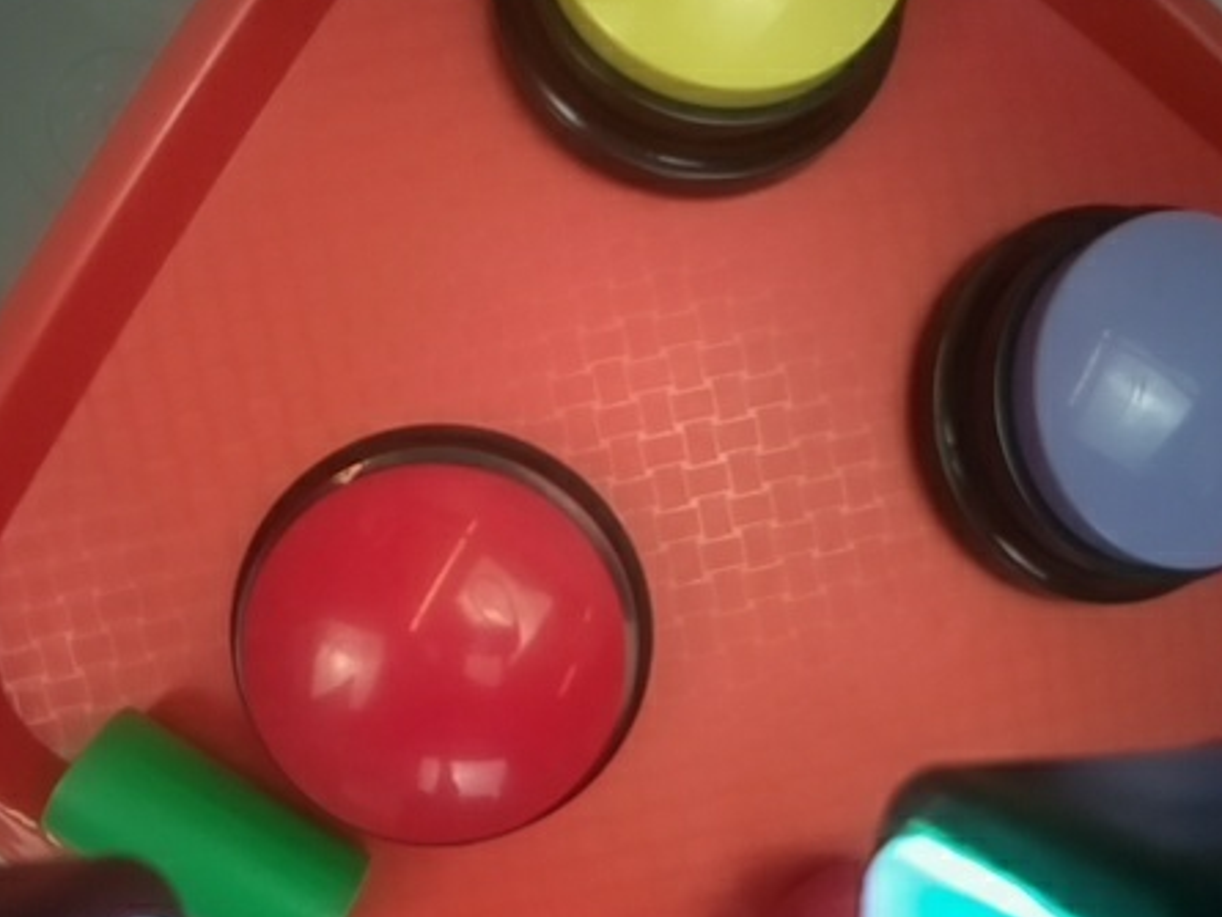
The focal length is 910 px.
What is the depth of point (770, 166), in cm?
17.9
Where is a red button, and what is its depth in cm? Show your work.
Pixel: (440, 621)
Edges: (440, 459), (440, 841)
Size in pixels = 841 - 459 = 382 px
Real size ≈ 6.8 cm
Depth = focal length · real size / size in pixels = 910 · 6.8 / 382 = 16.2 cm
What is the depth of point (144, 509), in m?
0.189
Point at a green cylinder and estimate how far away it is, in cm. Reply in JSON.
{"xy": [256, 874], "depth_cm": 17.0}
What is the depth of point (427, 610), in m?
0.154
